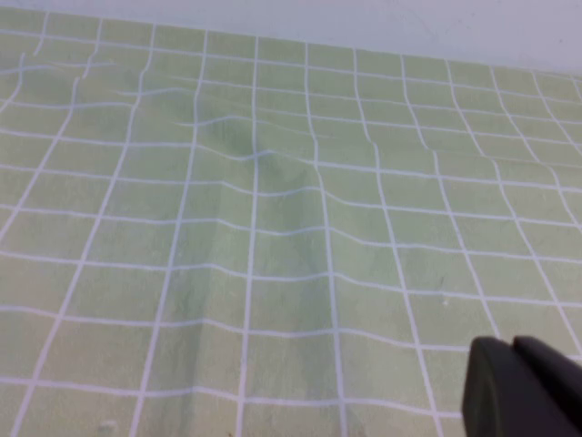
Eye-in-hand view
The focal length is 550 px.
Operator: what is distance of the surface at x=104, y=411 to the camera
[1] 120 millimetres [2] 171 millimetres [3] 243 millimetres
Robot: [3]
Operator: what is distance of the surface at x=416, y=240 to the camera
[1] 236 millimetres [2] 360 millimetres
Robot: [2]
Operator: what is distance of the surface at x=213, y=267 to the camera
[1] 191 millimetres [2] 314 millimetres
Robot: [2]
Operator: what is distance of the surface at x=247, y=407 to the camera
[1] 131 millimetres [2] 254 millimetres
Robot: [2]
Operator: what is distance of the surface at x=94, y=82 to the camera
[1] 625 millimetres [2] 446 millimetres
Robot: [2]
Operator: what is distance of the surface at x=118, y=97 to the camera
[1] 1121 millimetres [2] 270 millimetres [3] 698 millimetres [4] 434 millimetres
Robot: [4]
